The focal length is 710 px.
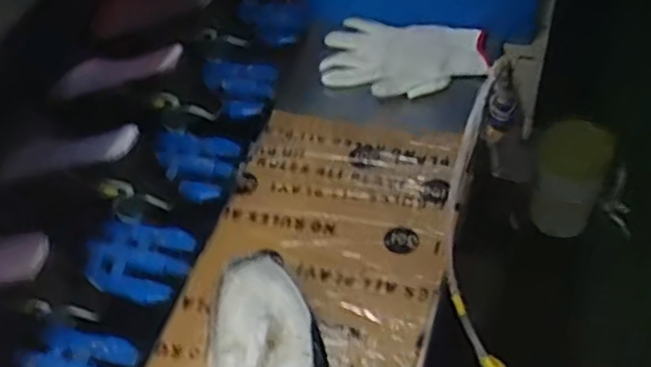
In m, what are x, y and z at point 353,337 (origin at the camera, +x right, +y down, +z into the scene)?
(0.025, 0.136, 0.629)

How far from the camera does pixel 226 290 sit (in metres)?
0.609

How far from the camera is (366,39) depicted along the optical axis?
2.885ft

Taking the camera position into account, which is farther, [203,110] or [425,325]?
[203,110]

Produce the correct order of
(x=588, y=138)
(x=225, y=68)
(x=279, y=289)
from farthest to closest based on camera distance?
1. (x=225, y=68)
2. (x=588, y=138)
3. (x=279, y=289)

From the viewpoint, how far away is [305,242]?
699 mm

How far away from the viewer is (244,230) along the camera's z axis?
70.9 cm

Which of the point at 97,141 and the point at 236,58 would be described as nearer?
the point at 97,141

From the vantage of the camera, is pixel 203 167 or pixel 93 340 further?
pixel 203 167

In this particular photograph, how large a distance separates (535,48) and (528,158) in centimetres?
14.6

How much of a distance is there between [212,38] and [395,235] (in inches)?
15.97

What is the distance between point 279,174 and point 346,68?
175 mm

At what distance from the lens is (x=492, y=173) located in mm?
818

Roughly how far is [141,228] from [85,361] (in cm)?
17.3

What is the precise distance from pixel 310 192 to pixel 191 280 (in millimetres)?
154

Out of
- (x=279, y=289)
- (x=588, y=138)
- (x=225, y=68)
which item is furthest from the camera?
(x=225, y=68)

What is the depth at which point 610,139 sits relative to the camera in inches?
30.82

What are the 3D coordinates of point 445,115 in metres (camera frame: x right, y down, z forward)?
(0.135, -0.077, 0.823)

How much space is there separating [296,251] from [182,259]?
14.0 cm

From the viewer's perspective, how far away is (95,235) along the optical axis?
30.10 inches

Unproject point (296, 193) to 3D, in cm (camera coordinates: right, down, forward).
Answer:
(-3.1, 1.1, 74.4)

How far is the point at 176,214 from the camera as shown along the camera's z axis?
780mm

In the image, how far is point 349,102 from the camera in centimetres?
82.8
